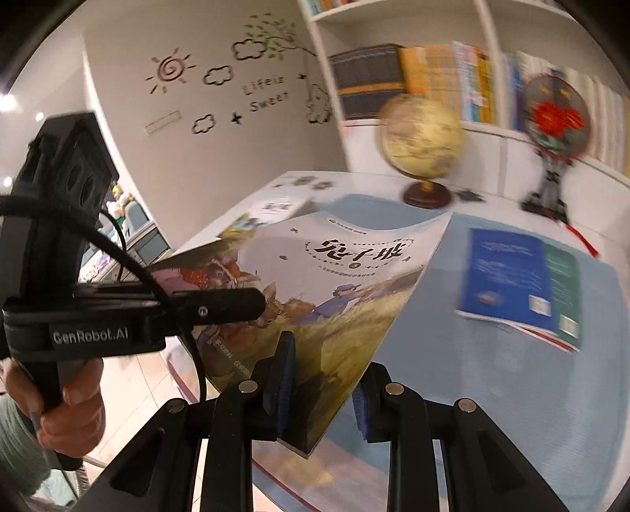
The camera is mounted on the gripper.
Say the depth of pixel [343, 386]. Measure in metres. Number only.
0.098
From this vantage point, how far off is pixel [347, 424]? Measure in metres. Number only.
0.242
Judging by depth only, is pixel [290, 166] nearer to the viewer than pixel [289, 318]? True or false?
False
Looking at this photo, would you say pixel [378, 421] is nearer to the camera than pixel [193, 107]? True or false?
True
How far is pixel [236, 268] from me, looking through this camera? Measure in metres. Number only.
0.185
